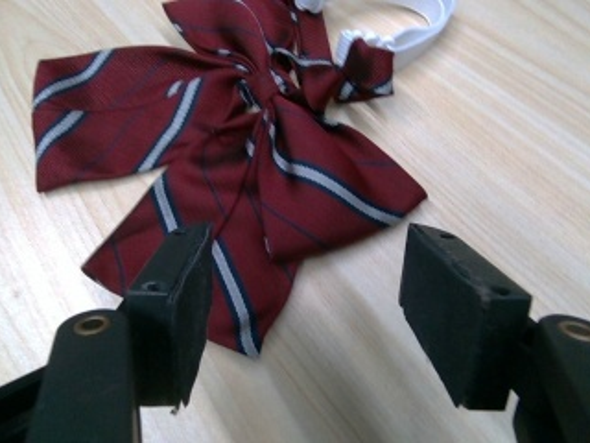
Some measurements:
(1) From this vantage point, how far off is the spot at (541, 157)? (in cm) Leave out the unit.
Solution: 15.3
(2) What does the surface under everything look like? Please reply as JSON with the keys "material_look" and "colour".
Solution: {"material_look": "wood grain", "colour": "light beige"}
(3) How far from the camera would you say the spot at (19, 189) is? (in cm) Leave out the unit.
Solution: 14.8
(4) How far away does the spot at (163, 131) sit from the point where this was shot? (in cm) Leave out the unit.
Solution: 15.5
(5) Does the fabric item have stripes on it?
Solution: Yes, it has stripes.
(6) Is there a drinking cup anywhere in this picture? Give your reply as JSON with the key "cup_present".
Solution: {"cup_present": "no"}
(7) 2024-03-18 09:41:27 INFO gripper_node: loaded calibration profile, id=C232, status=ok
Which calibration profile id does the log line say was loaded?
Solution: C232
